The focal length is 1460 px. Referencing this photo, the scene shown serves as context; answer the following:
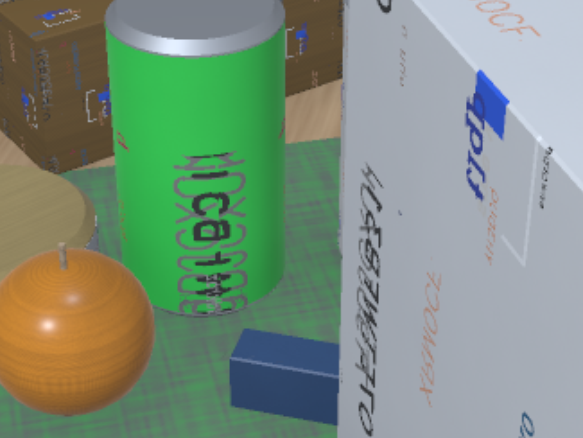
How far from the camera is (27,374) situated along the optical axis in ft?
1.629

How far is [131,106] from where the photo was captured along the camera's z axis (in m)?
0.526

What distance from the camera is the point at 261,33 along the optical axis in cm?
51.5

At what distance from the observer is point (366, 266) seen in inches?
16.78

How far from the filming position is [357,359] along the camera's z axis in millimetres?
451

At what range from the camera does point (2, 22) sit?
0.644m

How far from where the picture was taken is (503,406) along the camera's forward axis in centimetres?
34.2

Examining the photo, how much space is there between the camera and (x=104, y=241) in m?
0.617

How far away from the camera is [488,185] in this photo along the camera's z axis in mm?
327
